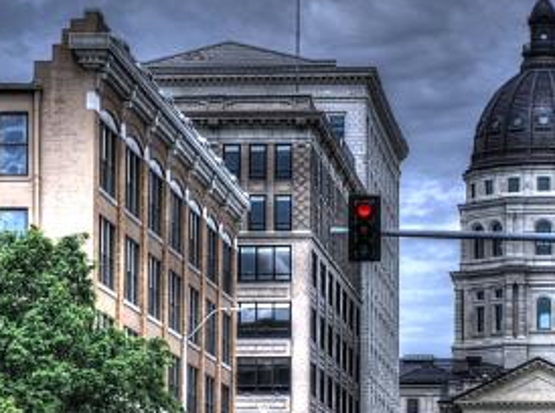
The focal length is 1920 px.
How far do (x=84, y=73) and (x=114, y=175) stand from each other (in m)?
5.37

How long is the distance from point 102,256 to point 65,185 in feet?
13.3

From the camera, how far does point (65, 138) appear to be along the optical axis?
67455 mm

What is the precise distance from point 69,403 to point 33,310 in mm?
2969

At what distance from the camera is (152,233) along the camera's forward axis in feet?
261

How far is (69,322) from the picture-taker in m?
54.2

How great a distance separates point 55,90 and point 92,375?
53.6 feet

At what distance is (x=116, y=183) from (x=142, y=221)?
538cm

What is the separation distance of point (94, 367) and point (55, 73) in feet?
51.8

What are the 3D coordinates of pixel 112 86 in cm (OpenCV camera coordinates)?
(-601, -438, 7010)

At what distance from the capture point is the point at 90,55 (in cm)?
6726

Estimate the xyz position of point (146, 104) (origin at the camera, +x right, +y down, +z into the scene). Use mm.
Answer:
(-5127, -4012, 75577)

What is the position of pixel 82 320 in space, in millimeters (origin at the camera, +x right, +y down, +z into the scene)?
(-5547, 3250, 54507)

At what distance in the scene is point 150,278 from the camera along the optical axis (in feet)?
261

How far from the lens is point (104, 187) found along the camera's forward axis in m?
70.0

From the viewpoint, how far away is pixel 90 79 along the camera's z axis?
6768 cm

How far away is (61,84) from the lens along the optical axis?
67.6m

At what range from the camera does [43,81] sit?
67.7 metres
